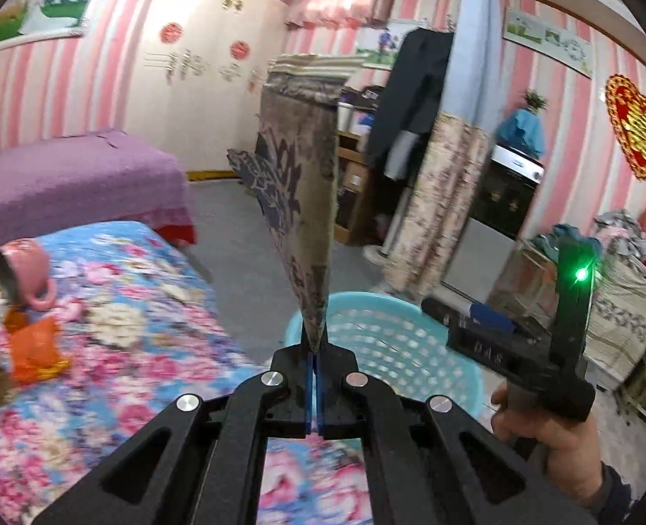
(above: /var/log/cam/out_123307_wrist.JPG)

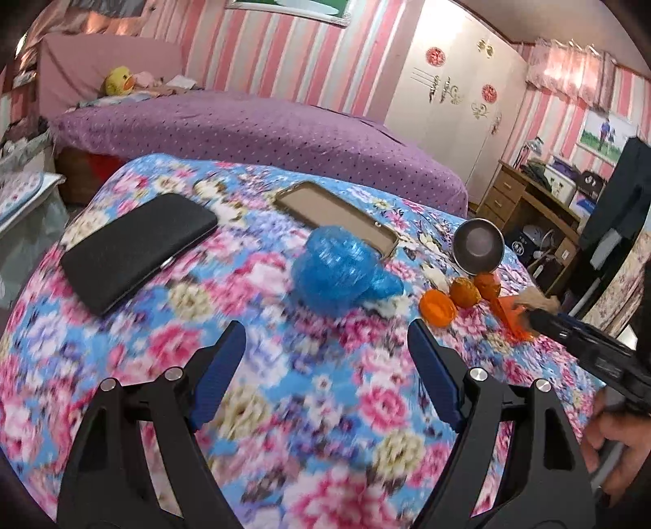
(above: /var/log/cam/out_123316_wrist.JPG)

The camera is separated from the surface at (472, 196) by 2.58 metres.
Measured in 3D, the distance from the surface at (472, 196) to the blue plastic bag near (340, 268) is 3.08 metres.
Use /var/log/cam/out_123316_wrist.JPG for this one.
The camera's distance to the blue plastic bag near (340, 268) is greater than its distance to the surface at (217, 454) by 0.08 metres.
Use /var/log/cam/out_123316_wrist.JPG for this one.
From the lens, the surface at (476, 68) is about 1.65 metres away.
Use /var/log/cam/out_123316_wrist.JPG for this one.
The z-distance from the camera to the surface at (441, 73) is 1.72 metres.
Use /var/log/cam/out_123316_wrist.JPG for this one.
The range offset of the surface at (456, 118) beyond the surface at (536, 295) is 1.84 metres.
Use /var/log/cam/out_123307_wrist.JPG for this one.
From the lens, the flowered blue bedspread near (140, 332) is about 0.22 metres away.
